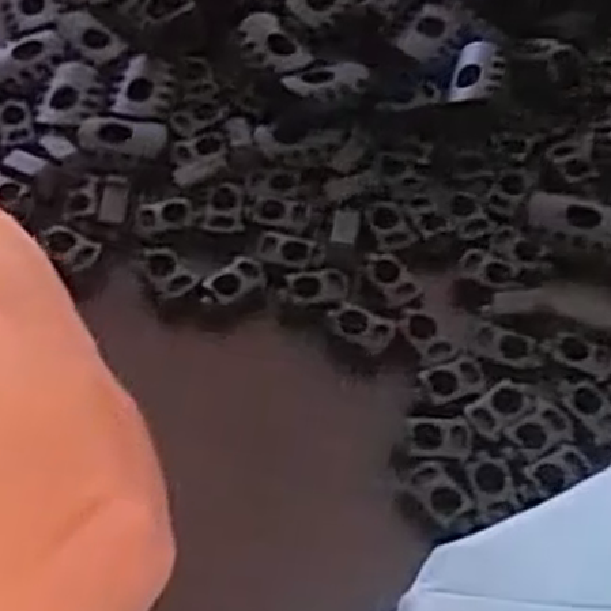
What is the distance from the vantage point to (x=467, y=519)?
8.23 inches

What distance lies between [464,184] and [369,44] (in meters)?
0.044

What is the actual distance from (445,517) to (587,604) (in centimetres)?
3.0

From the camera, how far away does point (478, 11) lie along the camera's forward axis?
10.46 inches

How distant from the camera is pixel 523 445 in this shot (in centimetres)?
21.7

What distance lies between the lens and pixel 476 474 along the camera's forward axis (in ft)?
0.702

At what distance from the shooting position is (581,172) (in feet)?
0.824

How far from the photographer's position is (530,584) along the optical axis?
20.0cm

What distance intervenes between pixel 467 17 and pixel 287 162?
0.198 feet

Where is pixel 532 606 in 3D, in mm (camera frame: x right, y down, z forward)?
(41, 54, 199)

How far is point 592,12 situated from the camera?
10.38 inches

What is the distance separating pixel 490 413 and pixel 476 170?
62mm

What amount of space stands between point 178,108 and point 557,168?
93 mm

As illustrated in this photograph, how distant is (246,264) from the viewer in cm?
24.1

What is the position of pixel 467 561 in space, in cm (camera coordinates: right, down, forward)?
(3.0, 4.7, 20.4)

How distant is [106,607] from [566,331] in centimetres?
16.0

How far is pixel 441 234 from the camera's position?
24.3 cm

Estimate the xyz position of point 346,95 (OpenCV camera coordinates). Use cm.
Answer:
(1.0, -5.1, 25.8)
